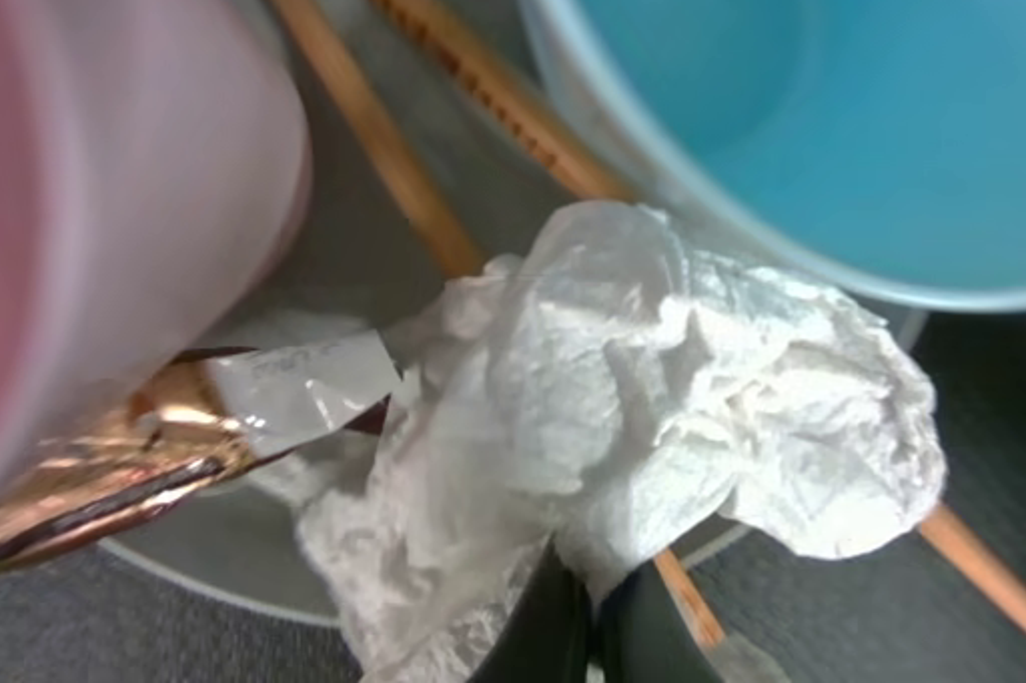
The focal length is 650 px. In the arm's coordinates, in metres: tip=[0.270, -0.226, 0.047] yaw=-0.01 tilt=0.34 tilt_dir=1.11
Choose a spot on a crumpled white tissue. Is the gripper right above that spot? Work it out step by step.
Crumpled white tissue: pixel (642, 403)
Where the gripper would land: (563, 439)
Gap right in the picture ≈ 0.006 m
Gap up in the picture ≈ 0.023 m
Picture right, in the arm's axes = (cos(yaw), sin(yaw)) = (cos(-0.01), sin(-0.01)) = (1.000, -0.010)
Picture up, in the arm's axes = (-sin(yaw), cos(yaw)) = (0.010, 1.000)
Move = gap right * picture right + gap up * picture up = 0.006 * (1.000, -0.010) + 0.023 * (0.010, 1.000) = (0.006, 0.023) m
Target = tip + move = (0.270, -0.226) + (0.006, 0.023) = (0.276, -0.203) m
Distance to move = sqrt(0.006^2 + 0.023^2) = 0.024 m
Lined up (within 0.02 m)? 0.024 >= 0.02, so no
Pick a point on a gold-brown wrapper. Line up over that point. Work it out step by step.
Gold-brown wrapper: pixel (101, 461)
Where the gripper would land: (563, 439)
Gap right in the picture ≈ -0.069 m
Gap up in the picture ≈ 0.014 m (measured in the arm's xy plane; from this camera angle, the point appears below the landing spot)
Picture right, in the arm's axes = (cos(yaw), sin(yaw)) = (cos(-0.01), sin(-0.01)) = (1.000, -0.010)
Picture up, in the arm's axes = (-sin(yaw), cos(yaw)) = (0.010, 1.000)
Move = gap right * picture right + gap up * picture up = -0.069 * (1.000, -0.010) + 0.014 * (0.010, 1.000) = (-0.069, 0.015) m
Target = tip + move = (0.270, -0.226) + (-0.069, 0.015) = (0.201, -0.211) m
Distance to move = sqrt((-0.069)^2 + 0.015^2) = 0.071 m
Lined up to begin with (within 0.02 m)? 0.071 >= 0.02, so no
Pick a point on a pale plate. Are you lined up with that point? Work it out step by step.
Pale plate: pixel (199, 561)
Where the gripper would land: (563, 439)
Gap right in the picture ≈ -0.079 m
Gap up in the picture ≈ -0.024 m
Picture right, in the arm's axes = (cos(yaw), sin(yaw)) = (cos(-0.01), sin(-0.01)) = (1.000, -0.010)
Picture up, in the arm's axes = (-sin(yaw), cos(yaw)) = (0.010, 1.000)
Move = gap right * picture right + gap up * picture up = -0.079 * (1.000, -0.010) + (-0.024) * (0.010, 1.000) = (-0.079, -0.023) m
Target = tip + move = (0.270, -0.226) + (-0.079, -0.023) = (0.191, -0.249) m
Distance to move = sqrt((-0.079)^2 + (-0.023)^2) = 0.082 m
Lined up (within 0.02 m)? 0.082 >= 0.02, so no
